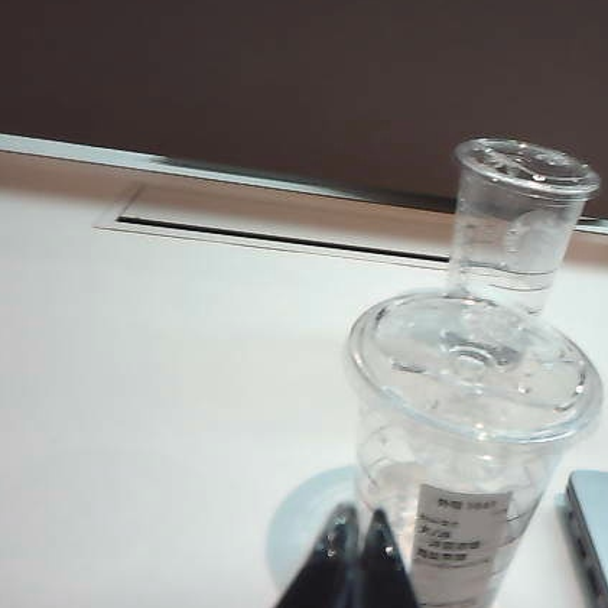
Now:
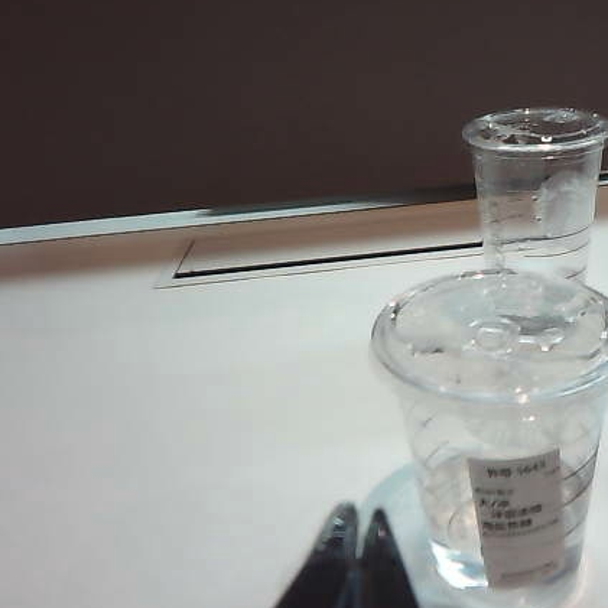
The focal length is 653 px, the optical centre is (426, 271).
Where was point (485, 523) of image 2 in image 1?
[421, 550]
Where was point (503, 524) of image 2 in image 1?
[438, 554]
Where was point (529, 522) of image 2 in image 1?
[463, 556]
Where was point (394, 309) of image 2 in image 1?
[378, 316]
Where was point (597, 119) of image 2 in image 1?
[586, 170]
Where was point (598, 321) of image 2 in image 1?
[574, 375]
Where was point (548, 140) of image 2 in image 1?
[539, 179]
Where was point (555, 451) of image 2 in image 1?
[507, 493]
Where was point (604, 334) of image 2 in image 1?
[578, 390]
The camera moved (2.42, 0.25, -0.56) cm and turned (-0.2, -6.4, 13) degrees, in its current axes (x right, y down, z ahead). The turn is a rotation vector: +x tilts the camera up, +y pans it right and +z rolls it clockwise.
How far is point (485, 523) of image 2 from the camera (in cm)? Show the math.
Same point in image 1: (421, 550)
Lens distortion: small
Corrected for the turn = (421, 550) rotated by (0.2, 6.4, -13) degrees = (557, 536)
Disparity in x = 557 - 485 = 72 px
Pixels from centre = 557 - 426 = 131 px
Depth = (focal length * move right - pixels from centre * move ahead) / disparity = (653 * 2.42 - 131 * (-0.56)) / 72 = (1580.26 - (-73.36)) / 72 = 1653.62 / 72 = 23.0 cm
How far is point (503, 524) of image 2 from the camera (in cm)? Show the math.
Same point in image 1: (438, 554)
Lens distortion: small
Corrected for the turn = (438, 554) rotated by (0.2, 6.4, -13) degrees = (575, 537)
Disparity in x = 575 - 503 = 72 px
Pixels from centre = 575 - 426 = 149 px
Depth = (focal length * move right - pixels from centre * move ahead) / disparity = (653 * 2.42 - 149 * (-0.56)) / 72 = (1580.26 - (-83.44)) / 72 = 1663.7 / 72 = 23.1 cm
